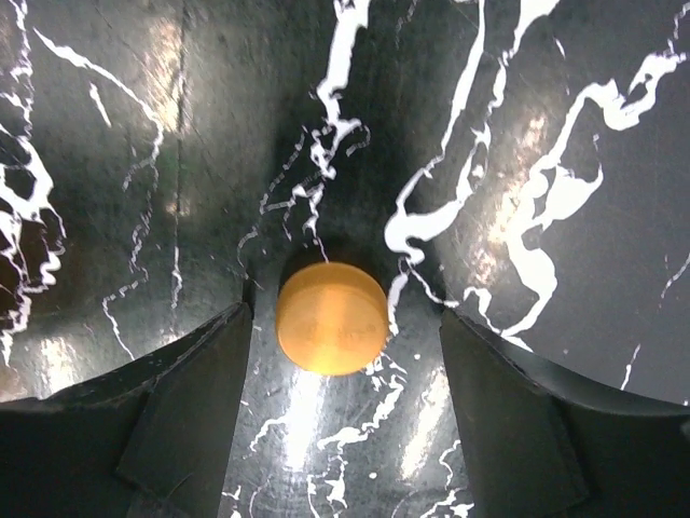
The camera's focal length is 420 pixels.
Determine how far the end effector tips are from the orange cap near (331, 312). 0.8 inches
